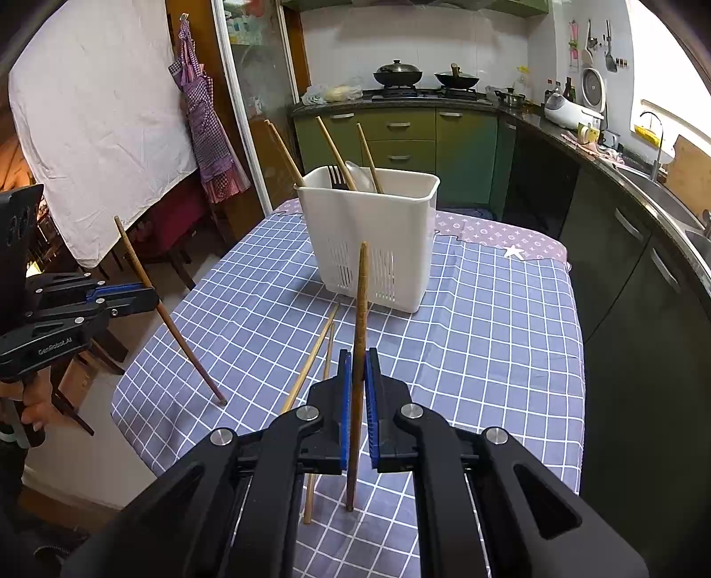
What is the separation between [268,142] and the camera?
1.271 meters

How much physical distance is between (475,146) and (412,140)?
40.6 cm

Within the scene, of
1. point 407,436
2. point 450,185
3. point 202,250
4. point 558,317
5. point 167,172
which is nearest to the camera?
point 407,436

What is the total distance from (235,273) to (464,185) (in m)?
1.689

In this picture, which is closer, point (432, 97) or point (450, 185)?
point (432, 97)

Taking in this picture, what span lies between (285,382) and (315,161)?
169.7cm

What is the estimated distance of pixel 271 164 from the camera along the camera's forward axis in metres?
1.332

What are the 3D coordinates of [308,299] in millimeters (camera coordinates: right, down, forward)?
(-64, 14, 374)

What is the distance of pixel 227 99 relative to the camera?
91.5 centimetres

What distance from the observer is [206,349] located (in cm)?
32.7

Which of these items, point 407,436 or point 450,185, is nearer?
point 407,436

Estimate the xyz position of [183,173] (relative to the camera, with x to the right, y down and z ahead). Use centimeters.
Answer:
(-81.5, -55.2, 103.6)

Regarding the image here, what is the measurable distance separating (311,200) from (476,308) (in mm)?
239

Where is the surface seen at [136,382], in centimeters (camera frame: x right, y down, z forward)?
(-32.2, 13.6, 29.1)

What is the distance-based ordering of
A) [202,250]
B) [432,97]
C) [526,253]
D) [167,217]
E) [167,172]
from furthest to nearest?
1. [202,250]
2. [432,97]
3. [167,217]
4. [167,172]
5. [526,253]

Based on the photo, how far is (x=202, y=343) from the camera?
337 millimetres

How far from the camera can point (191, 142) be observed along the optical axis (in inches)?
40.53

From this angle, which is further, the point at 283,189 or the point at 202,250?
the point at 202,250

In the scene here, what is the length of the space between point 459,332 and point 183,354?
1.211ft

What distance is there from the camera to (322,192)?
0.838 ft

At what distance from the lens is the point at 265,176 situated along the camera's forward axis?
1277mm

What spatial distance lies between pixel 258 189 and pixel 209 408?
3.887 feet

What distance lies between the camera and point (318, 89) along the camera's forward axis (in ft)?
4.963
